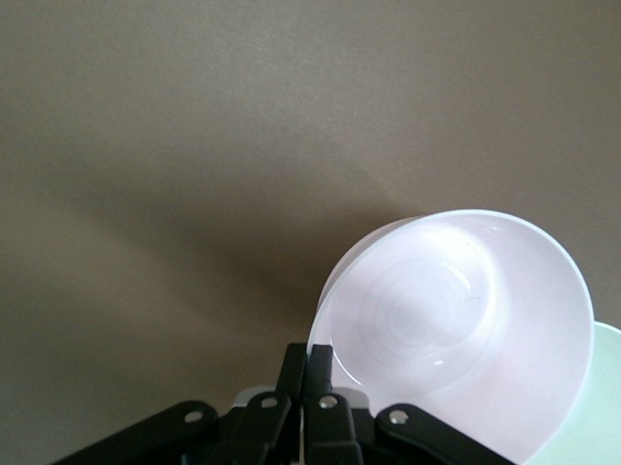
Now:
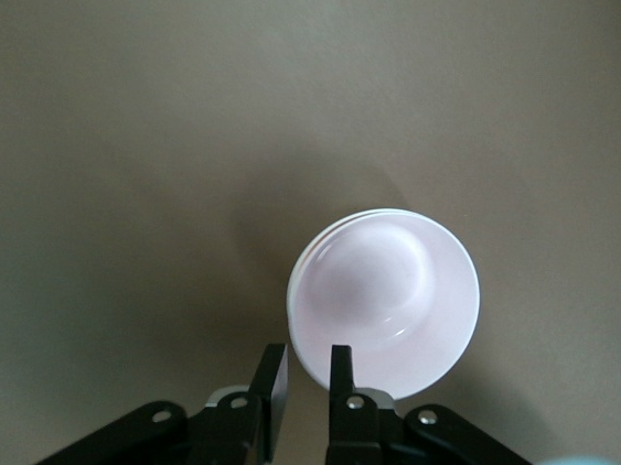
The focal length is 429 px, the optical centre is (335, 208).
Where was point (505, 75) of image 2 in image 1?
[609, 124]
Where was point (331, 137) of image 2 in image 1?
hidden
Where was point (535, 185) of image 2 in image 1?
out of view
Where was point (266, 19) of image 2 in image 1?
[331, 142]
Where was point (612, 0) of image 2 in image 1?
out of view
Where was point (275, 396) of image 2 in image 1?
on the gripper
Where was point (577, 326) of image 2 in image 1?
out of view
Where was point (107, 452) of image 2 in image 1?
on the gripper
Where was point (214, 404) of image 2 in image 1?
on the gripper
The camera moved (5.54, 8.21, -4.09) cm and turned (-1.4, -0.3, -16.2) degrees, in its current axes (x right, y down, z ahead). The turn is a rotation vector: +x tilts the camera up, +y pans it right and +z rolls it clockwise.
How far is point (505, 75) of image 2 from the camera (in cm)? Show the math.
Same point in image 1: (609, 124)
Lens distortion: small
With the camera's turn undone = (609, 124) rotated by (1.4, 0.3, 16.2) degrees = (627, 194)
Parallax in x = 627 - 505 = 122 px
Pixels from centre = 627 - 335 = 292 px
Depth = (focal length * move right - pixels from centre * move ahead) / parallax = (429 * 5.54 - 292 * (-4.09)) / 122 = (2376.66 - (-1194.28)) / 122 = 3570.94 / 122 = 29.3 cm
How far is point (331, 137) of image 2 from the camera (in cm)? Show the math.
Same point in image 1: hidden, so can't triangulate
Depth: about 29.4 cm
